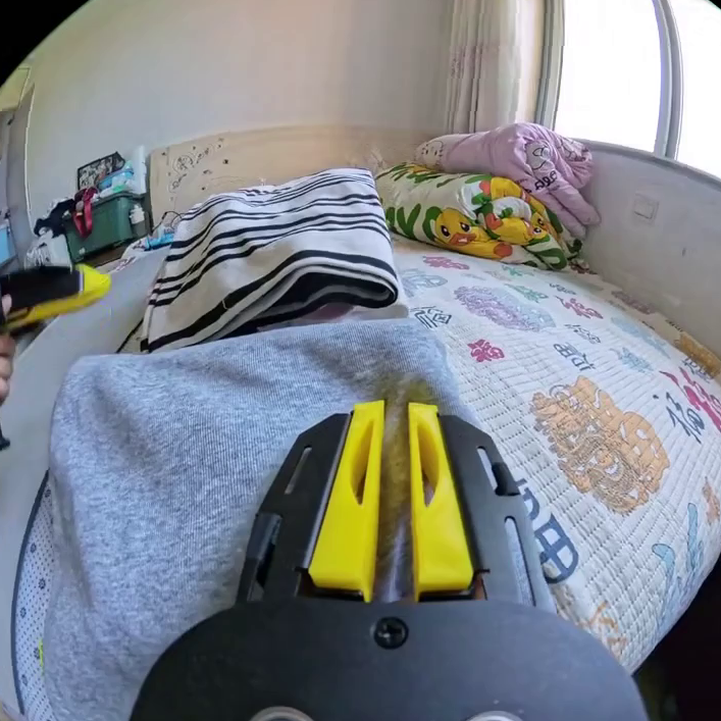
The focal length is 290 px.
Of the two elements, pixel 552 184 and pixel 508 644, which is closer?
pixel 508 644

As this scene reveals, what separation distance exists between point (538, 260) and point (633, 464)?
1215mm

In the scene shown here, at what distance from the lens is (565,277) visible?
42.65 inches

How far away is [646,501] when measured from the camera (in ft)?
0.647

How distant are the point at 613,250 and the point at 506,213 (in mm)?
671

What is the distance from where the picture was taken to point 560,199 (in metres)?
1.086

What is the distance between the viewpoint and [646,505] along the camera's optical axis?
0.193 m

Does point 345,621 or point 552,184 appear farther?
point 552,184

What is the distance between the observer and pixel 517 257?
115.5cm

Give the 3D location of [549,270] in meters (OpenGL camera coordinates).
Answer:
(0.869, 0.462, -1.154)

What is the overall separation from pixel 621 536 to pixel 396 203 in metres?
1.642

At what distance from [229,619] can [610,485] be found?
0.373m

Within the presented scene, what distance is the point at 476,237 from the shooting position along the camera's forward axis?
112.3cm

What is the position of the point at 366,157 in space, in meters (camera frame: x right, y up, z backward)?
(0.005, 1.915, -2.389)

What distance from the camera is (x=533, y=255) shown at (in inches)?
45.89

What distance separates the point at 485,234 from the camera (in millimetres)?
1127

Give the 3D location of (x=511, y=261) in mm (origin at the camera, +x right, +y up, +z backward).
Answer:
(659, 470, -1156)

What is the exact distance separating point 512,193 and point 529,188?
0.109 m

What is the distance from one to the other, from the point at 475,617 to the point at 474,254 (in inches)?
52.03

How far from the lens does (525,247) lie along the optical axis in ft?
3.779
